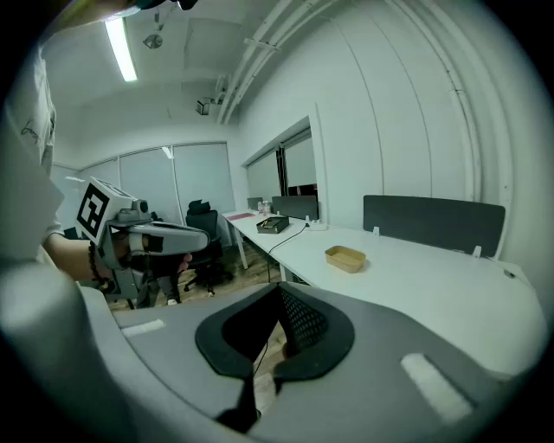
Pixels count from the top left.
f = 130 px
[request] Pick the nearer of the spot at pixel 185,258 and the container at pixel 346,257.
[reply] the spot at pixel 185,258
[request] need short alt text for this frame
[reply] Fisheye view of a white office table
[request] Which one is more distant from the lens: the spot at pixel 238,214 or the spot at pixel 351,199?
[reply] the spot at pixel 238,214
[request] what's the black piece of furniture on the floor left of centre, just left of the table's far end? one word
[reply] Chair
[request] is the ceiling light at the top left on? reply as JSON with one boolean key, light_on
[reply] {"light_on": true}
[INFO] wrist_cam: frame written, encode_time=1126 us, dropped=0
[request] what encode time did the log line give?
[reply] The encode time was 1126 us.
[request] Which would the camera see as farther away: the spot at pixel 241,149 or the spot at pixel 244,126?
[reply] the spot at pixel 241,149
